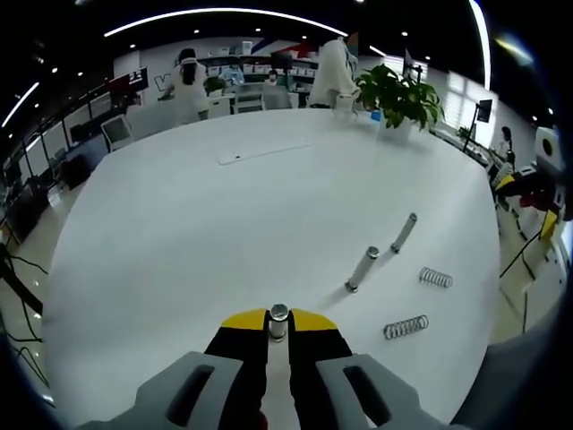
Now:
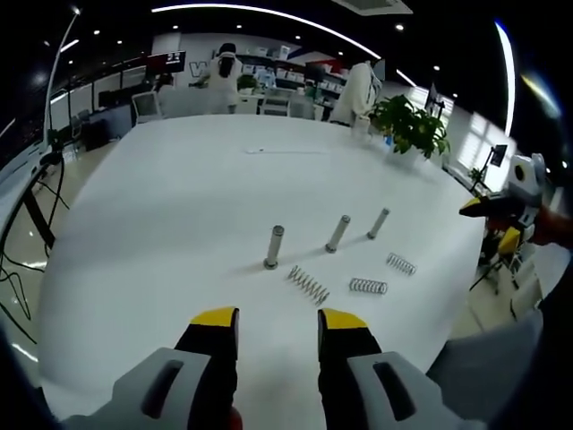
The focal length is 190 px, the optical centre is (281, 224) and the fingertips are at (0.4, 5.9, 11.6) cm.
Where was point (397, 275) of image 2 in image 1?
[432, 293]
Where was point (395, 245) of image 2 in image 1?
[424, 253]
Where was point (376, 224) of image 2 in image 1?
[401, 234]
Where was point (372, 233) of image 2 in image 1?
[397, 245]
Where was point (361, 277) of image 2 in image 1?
[396, 321]
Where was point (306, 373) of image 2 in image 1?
out of view
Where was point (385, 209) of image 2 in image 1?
[412, 214]
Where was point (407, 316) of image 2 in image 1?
[449, 343]
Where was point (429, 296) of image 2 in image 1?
[467, 307]
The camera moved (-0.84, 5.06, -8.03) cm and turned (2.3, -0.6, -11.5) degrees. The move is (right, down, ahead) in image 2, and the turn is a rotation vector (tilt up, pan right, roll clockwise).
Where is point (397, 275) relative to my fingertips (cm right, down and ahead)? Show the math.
In image 1: (432, 293)
Lens distortion: too large to triangulate
Depth by eye: about 24.1 cm
Right of the camera: about 17.4 cm
Down from the camera: about 7.7 cm
From the fingertips = (right, down, depth) - fingertips = (17.4, 7.7, 24.1) - (0.4, 5.9, 11.6) = (17.0, 1.8, 12.5) cm
Would closing now pinch that exact spot? no
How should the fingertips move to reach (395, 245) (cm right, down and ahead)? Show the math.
In image 1: (424, 253)
Lens distortion: too large to triangulate
Depth by eye: about 29.5 cm
Right of the camera: about 20.4 cm
Down from the camera: about 3.7 cm
From the fingertips = (right, down, depth) - fingertips = (20.4, 3.7, 29.5) - (0.4, 5.9, 11.6) = (20.0, -2.2, 17.9) cm
Would closing now pinch that exact spot? no
